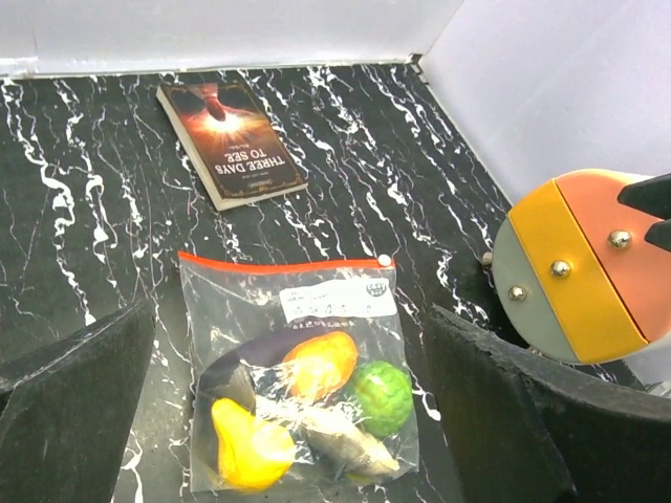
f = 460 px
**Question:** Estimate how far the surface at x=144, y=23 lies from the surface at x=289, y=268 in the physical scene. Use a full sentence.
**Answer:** The direct distance between the surface at x=289, y=268 and the surface at x=144, y=23 works out to 40.1 cm.

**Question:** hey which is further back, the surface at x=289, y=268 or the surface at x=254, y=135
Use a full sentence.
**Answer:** Between the surface at x=289, y=268 and the surface at x=254, y=135, the object deeper in the scene is the surface at x=254, y=135.

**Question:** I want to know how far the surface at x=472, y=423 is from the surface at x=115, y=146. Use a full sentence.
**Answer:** Going straight from the surface at x=472, y=423 to the surface at x=115, y=146 covers 57.5 cm.

